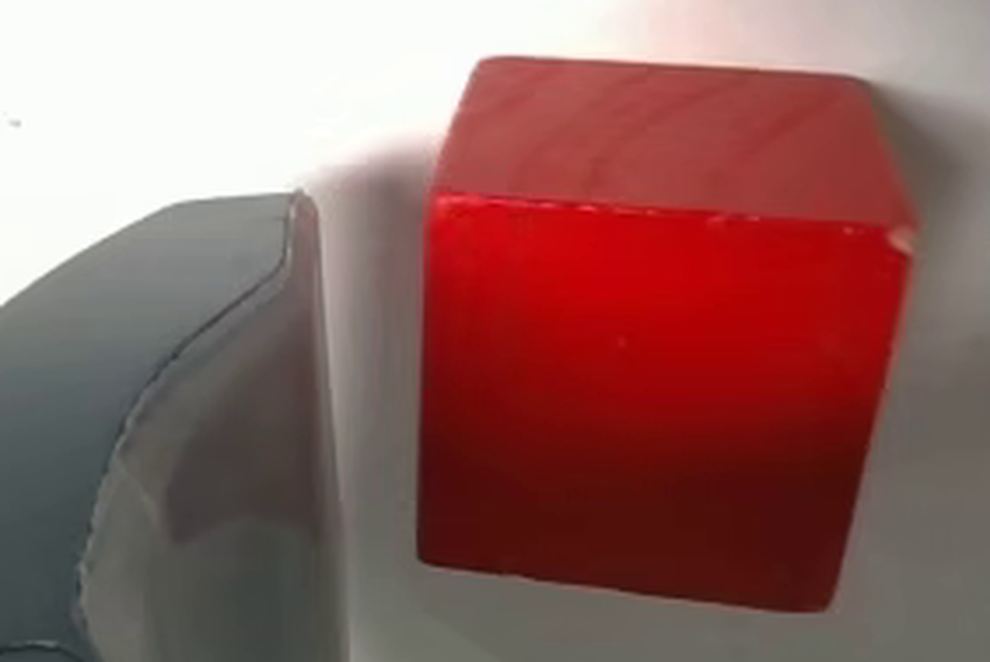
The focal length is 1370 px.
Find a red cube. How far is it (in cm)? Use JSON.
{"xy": [666, 246], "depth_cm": 11.4}
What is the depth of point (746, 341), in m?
0.116
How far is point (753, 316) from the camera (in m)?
0.115
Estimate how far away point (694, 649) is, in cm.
18.1
